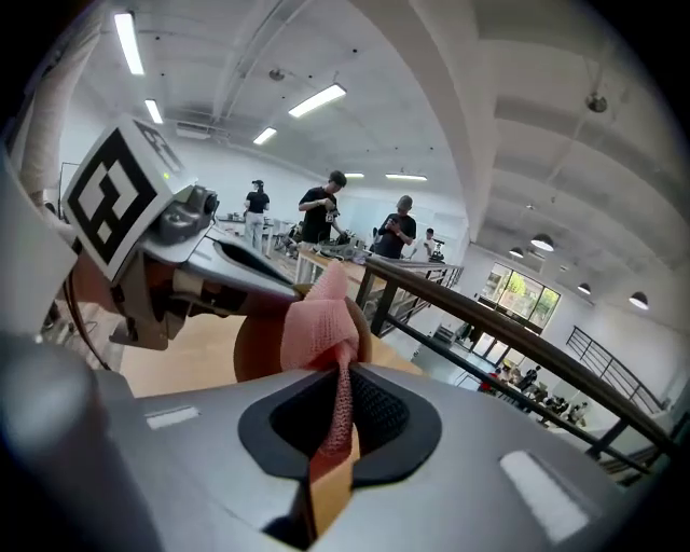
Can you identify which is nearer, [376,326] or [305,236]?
[376,326]

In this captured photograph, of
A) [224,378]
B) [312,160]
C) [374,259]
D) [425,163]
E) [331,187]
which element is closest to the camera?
[224,378]

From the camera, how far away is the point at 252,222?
3192 millimetres

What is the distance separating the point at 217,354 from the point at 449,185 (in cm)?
642.8

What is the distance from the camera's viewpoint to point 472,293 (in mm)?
6069

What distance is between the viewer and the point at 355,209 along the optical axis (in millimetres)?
6335

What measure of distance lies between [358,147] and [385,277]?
5.762 metres

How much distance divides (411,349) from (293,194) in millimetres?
6405

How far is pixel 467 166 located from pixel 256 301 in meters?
2.256

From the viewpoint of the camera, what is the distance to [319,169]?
5.930m

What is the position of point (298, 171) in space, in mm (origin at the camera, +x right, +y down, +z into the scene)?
(-1773, -4197, 5479)

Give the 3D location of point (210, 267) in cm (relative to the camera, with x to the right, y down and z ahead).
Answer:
(-9.0, -0.9, 9.2)

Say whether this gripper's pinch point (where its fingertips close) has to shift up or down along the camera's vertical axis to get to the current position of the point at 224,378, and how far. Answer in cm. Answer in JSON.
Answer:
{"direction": "down", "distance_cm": 18.8}

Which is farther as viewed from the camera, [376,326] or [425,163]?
[425,163]

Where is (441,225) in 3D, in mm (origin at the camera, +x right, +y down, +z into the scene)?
(3231, -1823, 4794)

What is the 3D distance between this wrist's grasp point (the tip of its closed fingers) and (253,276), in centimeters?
8.5

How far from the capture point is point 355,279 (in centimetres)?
131.0

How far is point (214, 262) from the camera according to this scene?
0.319ft

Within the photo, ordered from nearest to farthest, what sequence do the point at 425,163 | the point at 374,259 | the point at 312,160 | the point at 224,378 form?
the point at 224,378 → the point at 374,259 → the point at 425,163 → the point at 312,160

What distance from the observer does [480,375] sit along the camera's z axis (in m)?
0.504

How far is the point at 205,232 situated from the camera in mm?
112

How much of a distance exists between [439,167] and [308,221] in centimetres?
480.4

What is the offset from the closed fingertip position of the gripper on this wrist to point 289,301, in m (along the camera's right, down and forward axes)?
(-0.040, -0.035, 0.030)

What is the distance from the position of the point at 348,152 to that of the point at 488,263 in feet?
23.451

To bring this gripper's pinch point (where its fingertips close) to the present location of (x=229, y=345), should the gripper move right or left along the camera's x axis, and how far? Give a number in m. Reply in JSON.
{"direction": "left", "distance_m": 0.334}

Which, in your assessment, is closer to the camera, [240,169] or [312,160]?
[240,169]

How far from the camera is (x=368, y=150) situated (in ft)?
14.974
